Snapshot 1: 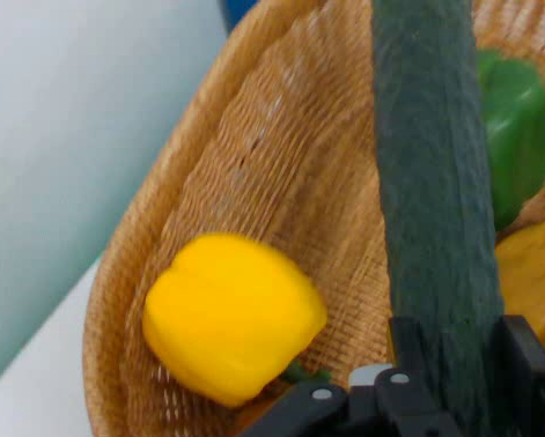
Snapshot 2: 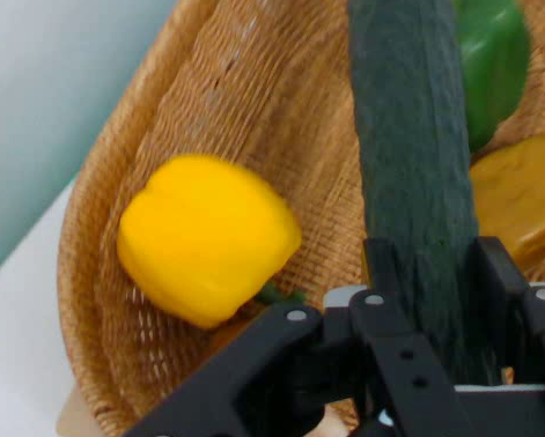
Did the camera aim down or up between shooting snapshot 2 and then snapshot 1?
up

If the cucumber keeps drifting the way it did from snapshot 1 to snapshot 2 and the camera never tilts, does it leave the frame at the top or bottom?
top

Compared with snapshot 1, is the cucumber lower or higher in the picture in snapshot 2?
higher

